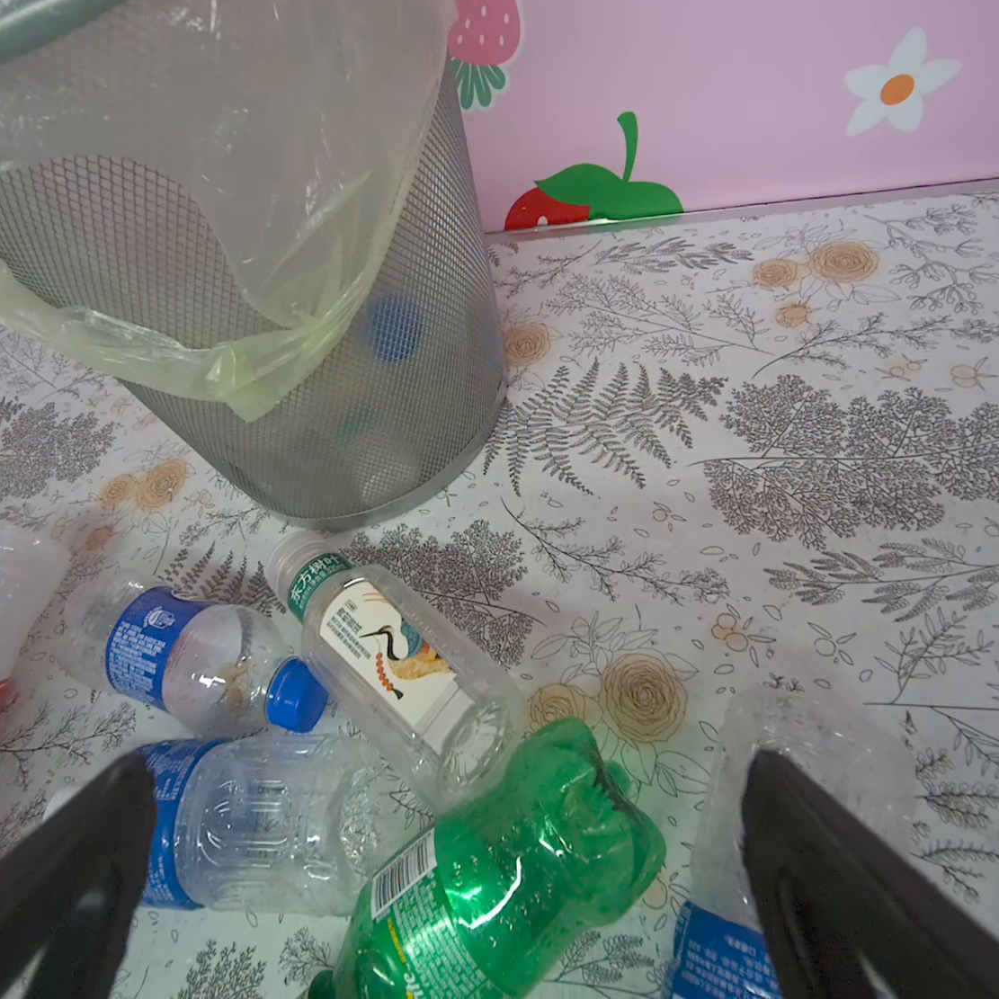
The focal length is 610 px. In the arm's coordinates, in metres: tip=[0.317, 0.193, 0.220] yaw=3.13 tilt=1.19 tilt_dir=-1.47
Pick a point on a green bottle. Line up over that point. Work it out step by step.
Green bottle: at (494, 864)
Spot straight below the gripper: (564, 899)
Offset right in the image ≈ -0.023 m
Offset up in the image ≈ 0.010 m
Image right, in the arm's axes = (cos(yaw), sin(yaw)) = (cos(3.13), sin(3.13)) = (-1.000, 0.012)
Image up, in the arm's axes = (-sin(yaw), cos(yaw)) = (-0.012, -1.000)
Move = offset right × image right + offset up × image up = -0.023 × (-1.000, 0.012) + 0.010 × (-0.012, -1.000) = (0.023, -0.010) m
New position = tip + move = (0.317, 0.193) + (0.023, -0.010) = (0.340, 0.183) m
Length of the move = √(0.023² + (-0.010)²) = 0.025 m
Lined up before moving (within 0.02 m)? 0.025 ≥ 0.02, so no
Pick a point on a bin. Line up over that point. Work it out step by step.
Bin: at (251, 294)
Spot straight below the gripper: (564, 899)
Offset right in the image ≈ -0.071 m
Offset up in the image ≈ 0.152 m
Image right, in the arm's axes = (cos(yaw), sin(yaw)) = (cos(3.13), sin(3.13)) = (-1.000, 0.012)
Image up, in the arm's axes = (-sin(yaw), cos(yaw)) = (-0.012, -1.000)
Move = offset right × image right + offset up × image up = -0.071 × (-1.000, 0.012) + 0.152 × (-0.012, -1.000) = (0.069, -0.153) m
New position = tip + move = (0.317, 0.193) + (0.069, -0.153) = (0.386, 0.040) m
Length of the move = √(0.069² + (-0.153)²) = 0.168 m
Lined up before moving (within 0.02 m)? 0.168 ≥ 0.02, so no
